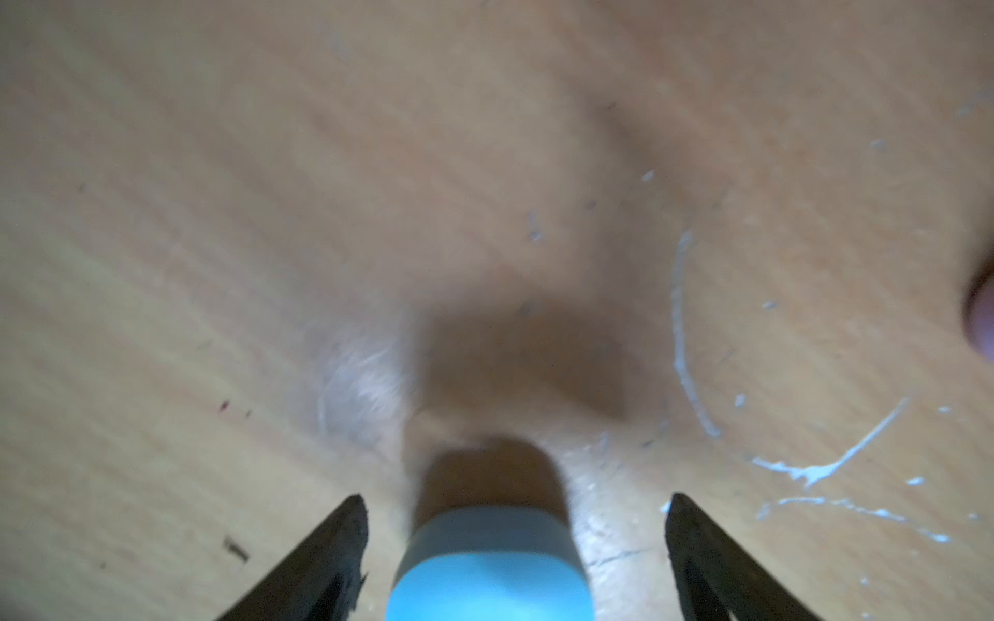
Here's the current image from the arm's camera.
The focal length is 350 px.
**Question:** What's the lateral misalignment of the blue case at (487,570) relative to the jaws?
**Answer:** Left: 0.6cm

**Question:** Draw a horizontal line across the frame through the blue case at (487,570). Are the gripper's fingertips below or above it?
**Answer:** Above

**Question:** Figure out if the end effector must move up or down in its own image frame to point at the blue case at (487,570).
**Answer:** Down

